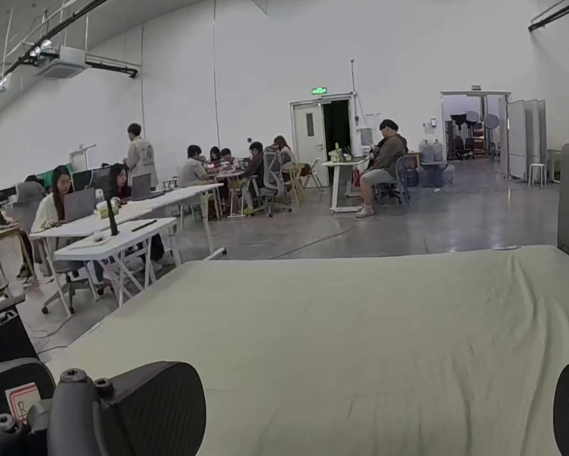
| range to point (490,61) | 4.93 meters |
| point (265,222) depth from viewpoint | 4.63 meters |
| point (182,288) distance from lens | 1.38 meters |
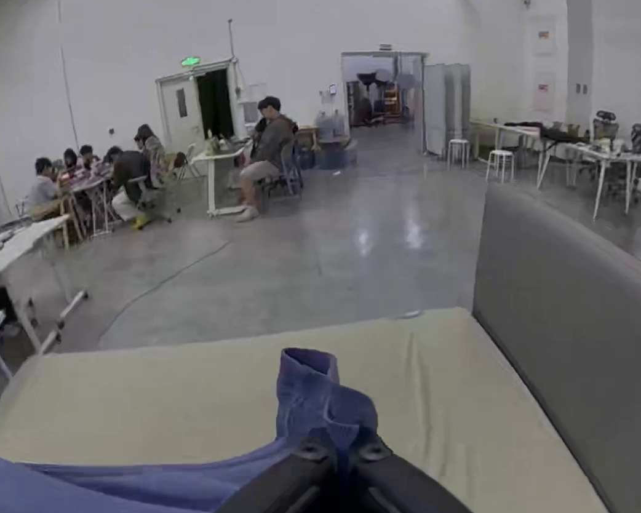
| range to point (224,115) | 6.07 meters |
| point (99,216) depth from viewpoint | 4.39 meters |
| point (201,353) distance from lens | 1.18 meters |
